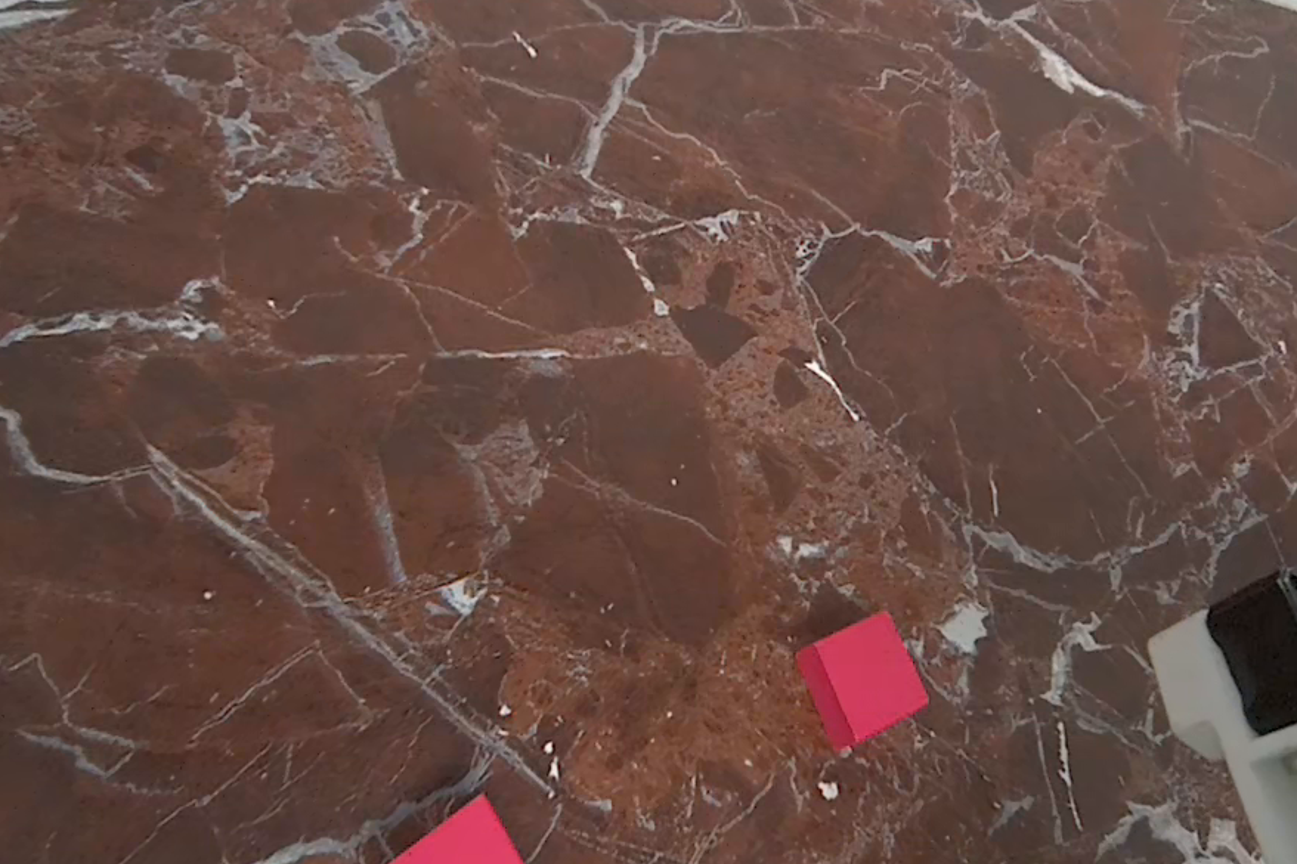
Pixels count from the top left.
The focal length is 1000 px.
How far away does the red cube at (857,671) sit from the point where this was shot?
approx. 30.7 centimeters
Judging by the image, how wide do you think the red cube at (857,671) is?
approx. 3.4 centimeters
